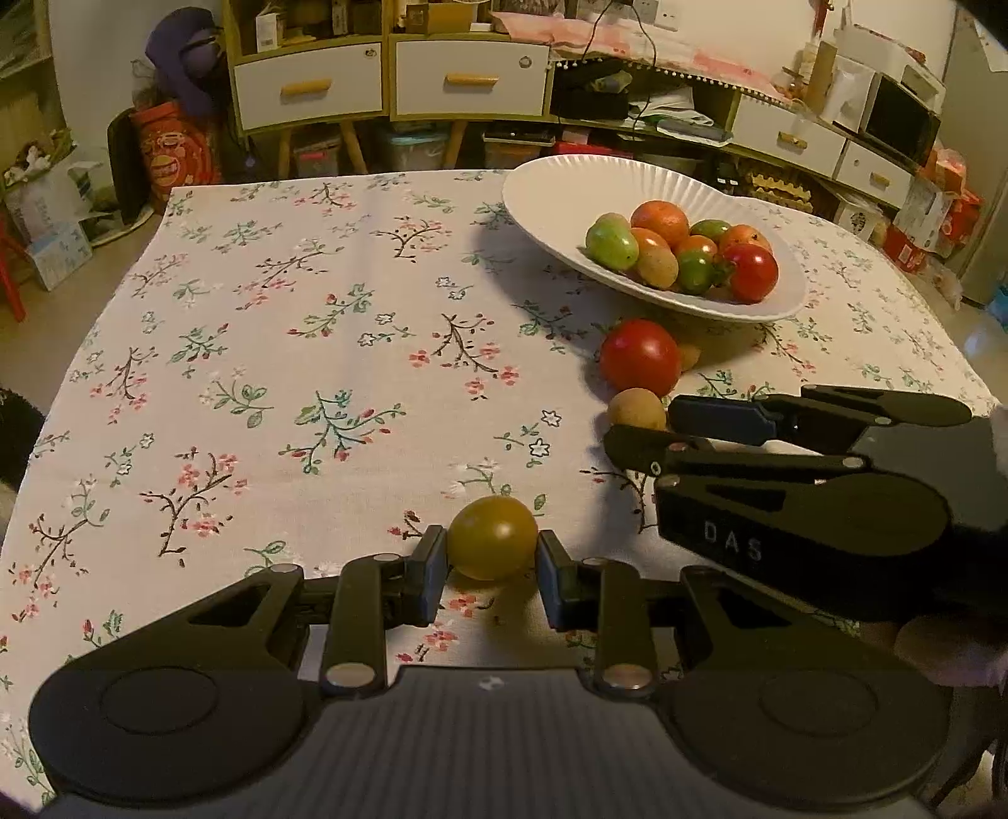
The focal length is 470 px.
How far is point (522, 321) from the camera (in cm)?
24.8
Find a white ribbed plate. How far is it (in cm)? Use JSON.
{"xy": [554, 197], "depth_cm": 29.3}
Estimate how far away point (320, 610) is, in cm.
9.2
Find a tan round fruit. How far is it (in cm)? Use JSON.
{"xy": [635, 407], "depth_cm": 19.2}
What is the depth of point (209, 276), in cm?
26.5
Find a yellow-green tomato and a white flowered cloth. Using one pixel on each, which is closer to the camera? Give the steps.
Yellow-green tomato: pixel (491, 538), depth ~ 14.2 cm
White flowered cloth: pixel (316, 365), depth ~ 22.2 cm
Depths: 14.2 < 22.2
Closer: yellow-green tomato
